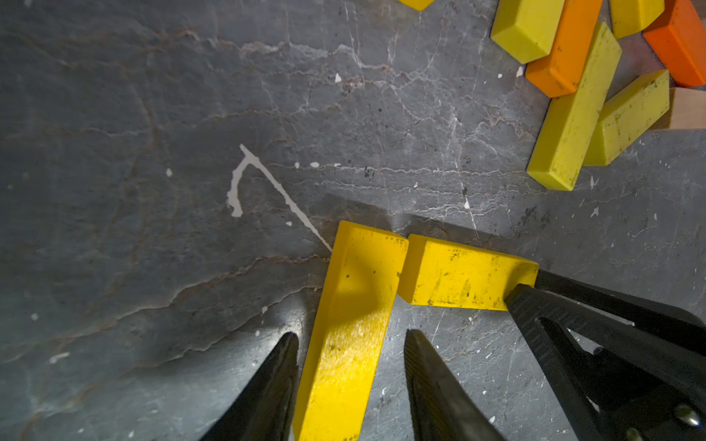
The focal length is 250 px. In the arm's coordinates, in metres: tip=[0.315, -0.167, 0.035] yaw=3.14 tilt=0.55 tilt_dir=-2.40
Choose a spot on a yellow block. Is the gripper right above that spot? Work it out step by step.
Yellow block: at (355, 290)
Where the gripper would land: (345, 339)
Error right in the picture ≈ 0.005 m
Error up in the picture ≈ 0.019 m
Picture right, in the arm's axes = (cos(yaw), sin(yaw)) = (cos(3.14), sin(3.14)) = (-1.000, 0.002)
Picture up, in the arm's axes = (-sin(yaw), cos(yaw)) = (-0.002, -1.000)
Move = error right · picture right + error up · picture up = 0.005 · (-1.000, 0.002) + 0.019 · (-0.002, -1.000) = (-0.005, -0.019) m
New position = tip + move = (0.315, -0.167) + (-0.005, -0.019) = (0.310, -0.186) m
Distance to move = √((-0.005)² + (-0.019)²) = 0.01965 m
Lined up (within 0.02 m)? 0.01965 < 0.02, so yes
